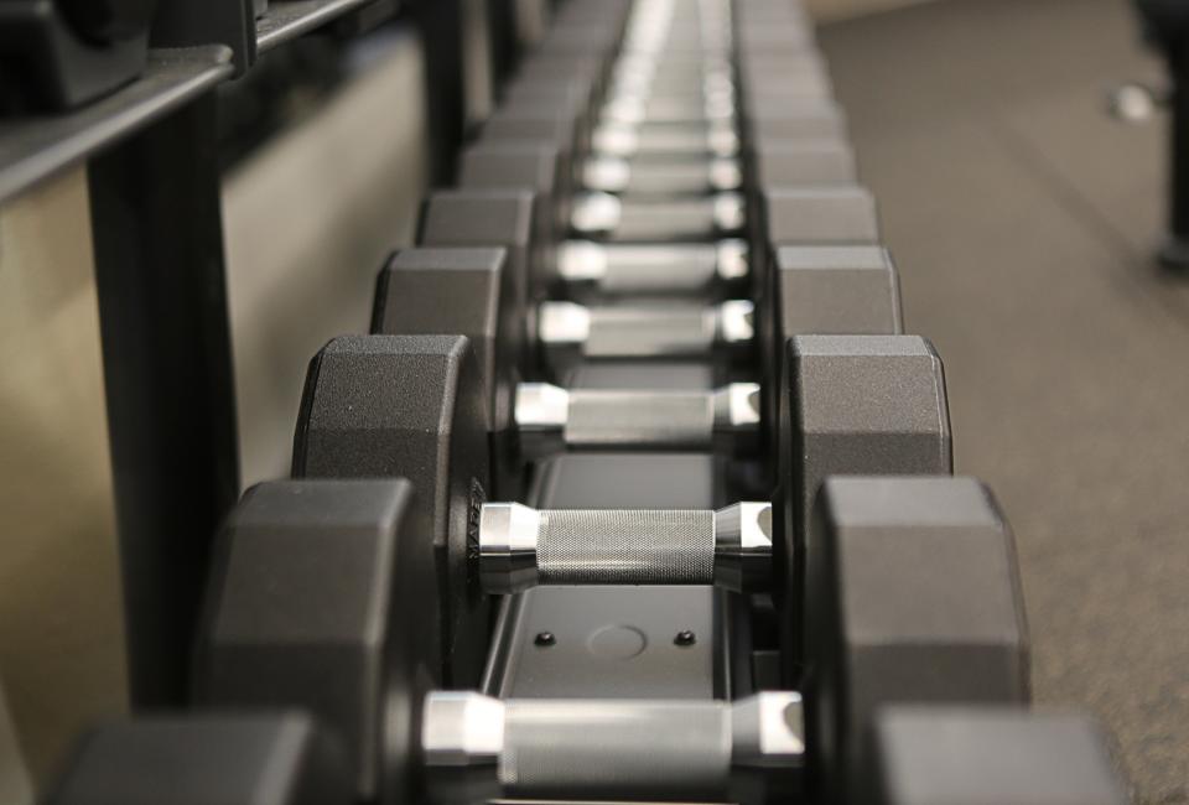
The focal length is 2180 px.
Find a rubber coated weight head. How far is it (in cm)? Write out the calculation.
Position in the image: (413, 445)
Edge pixels: (365, 336), (477, 680)
Apparent span = √((477 − 365)² + (680 − 336)²) = 362 px
True span ≈ 15.3 cm
Distance = focal length × true span ÷ apparent span = 2180 × 15.3 ÷ 362 = 92.1 cm
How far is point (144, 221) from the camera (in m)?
1.036
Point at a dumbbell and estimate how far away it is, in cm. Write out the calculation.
Position in the image: (302, 775)
Edge pixels: (72, 761), (1112, 753)
Apparent span = √((1112 − 72)² + (761 − 753)²) = 1040 px
True span ≈ 33.0 cm
Distance = focal length × true span ÷ apparent span = 2180 × 33.0 ÷ 1040 = 69.2 cm
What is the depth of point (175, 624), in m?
1.114
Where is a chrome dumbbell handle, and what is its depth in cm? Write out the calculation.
Position in the image: (624, 548)
Edge pixels: (478, 548), (770, 545)
Apparent span = √((770 − 478)² + (548 − 545)²) = 292 px
True span ≈ 13.1 cm
Distance = focal length × true span ÷ apparent span = 2180 × 13.1 ÷ 292 = 97.8 cm
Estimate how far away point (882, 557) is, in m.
0.781
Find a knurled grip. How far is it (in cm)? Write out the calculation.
Position in the image: (614, 749)
Edge pixels: (500, 754), (731, 747)
Apparent span = √((731 − 500)² + (754 − 747)²) = 231 px
True span ≈ 8.8 cm
Distance = focal length × true span ÷ apparent span = 2180 × 8.8 ÷ 231 = 83.0 cm
